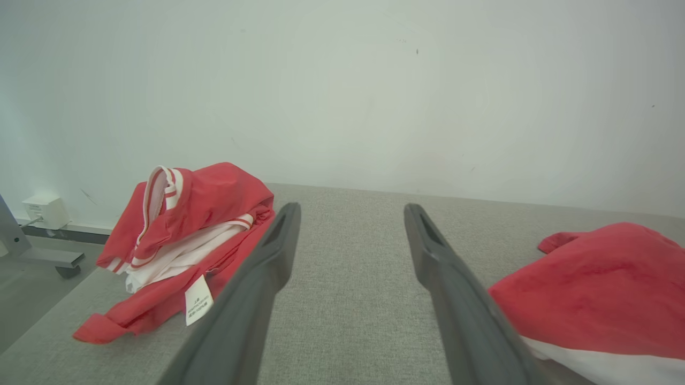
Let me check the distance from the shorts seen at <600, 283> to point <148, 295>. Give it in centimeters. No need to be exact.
39
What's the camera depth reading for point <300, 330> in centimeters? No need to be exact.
22
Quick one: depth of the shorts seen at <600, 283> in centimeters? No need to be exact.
22
